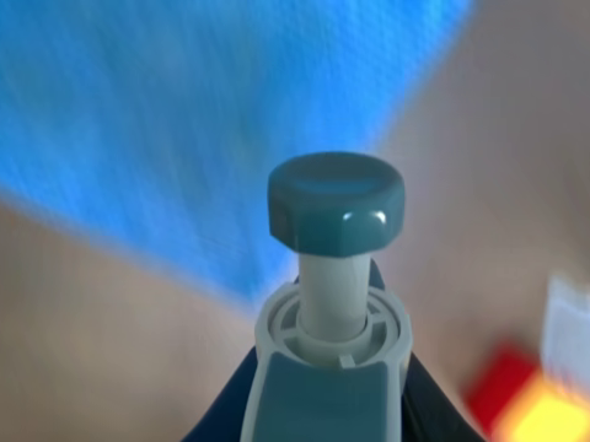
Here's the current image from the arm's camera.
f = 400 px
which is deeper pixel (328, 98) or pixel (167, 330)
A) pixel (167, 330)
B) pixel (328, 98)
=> A
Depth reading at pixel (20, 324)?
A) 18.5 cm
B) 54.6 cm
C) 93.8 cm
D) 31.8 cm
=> D
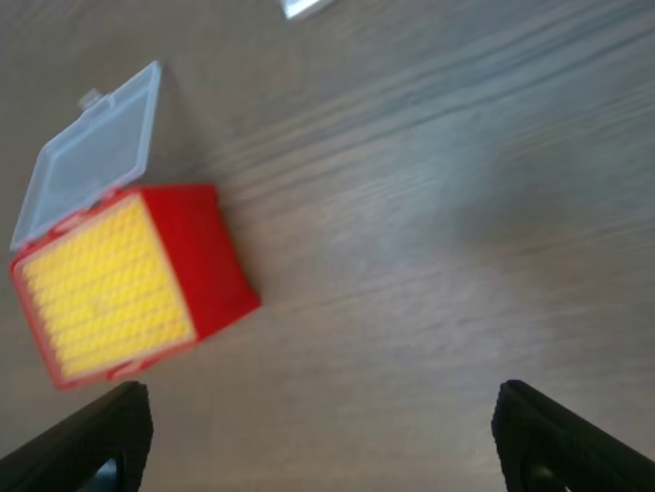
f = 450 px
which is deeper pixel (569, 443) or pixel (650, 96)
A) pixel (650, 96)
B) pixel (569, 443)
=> A
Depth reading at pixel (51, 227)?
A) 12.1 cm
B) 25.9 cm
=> B
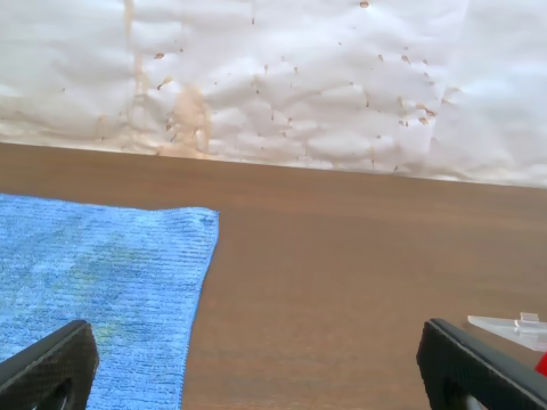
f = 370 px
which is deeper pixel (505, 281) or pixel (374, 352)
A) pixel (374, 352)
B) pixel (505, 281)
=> B
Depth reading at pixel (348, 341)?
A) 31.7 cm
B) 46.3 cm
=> A
